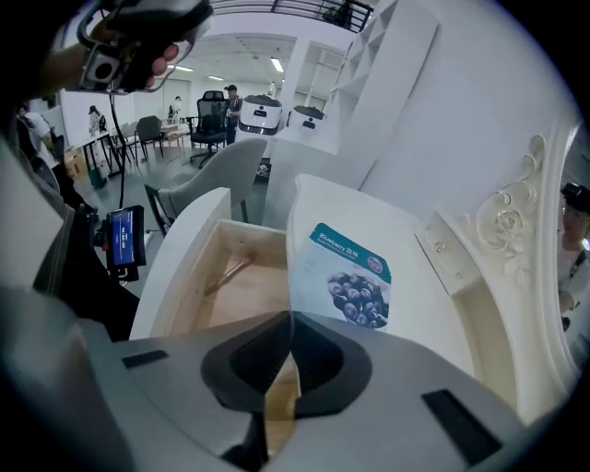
From the look of it, pixel <336, 126> is 104 centimeters from the camera.
The segment joining pixel <336, 126> and pixel <317, 125> has a length of 72 centimeters.
Between pixel <339, 179> and pixel <310, 277>, the object deeper in the scene is pixel <339, 179>.
The image puts pixel <326, 274> at a depth of 15 centimeters.
